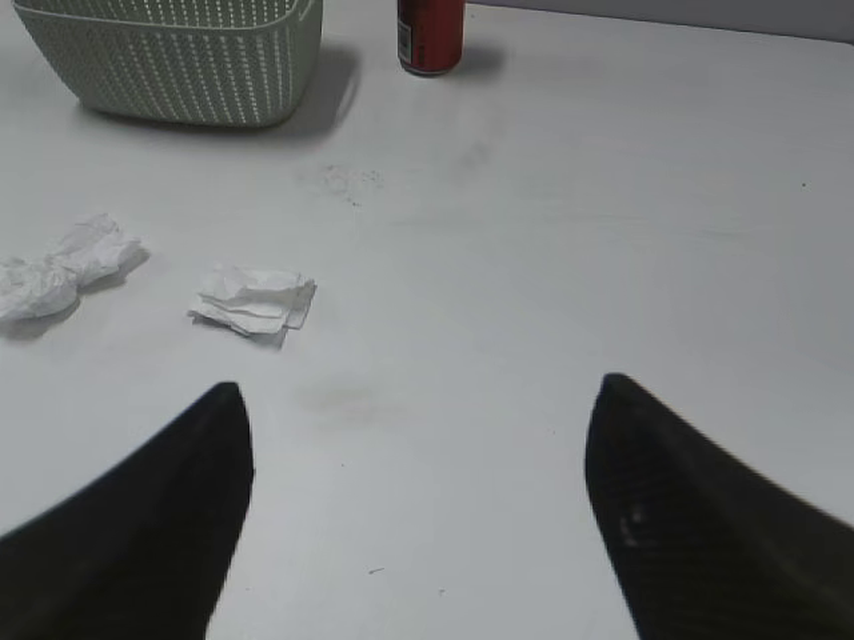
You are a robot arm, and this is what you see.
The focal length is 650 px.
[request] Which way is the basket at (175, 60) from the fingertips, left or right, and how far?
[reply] 133 millimeters left
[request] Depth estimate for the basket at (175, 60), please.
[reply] 369 millimeters
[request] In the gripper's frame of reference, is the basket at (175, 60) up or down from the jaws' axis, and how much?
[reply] 40 millimeters up
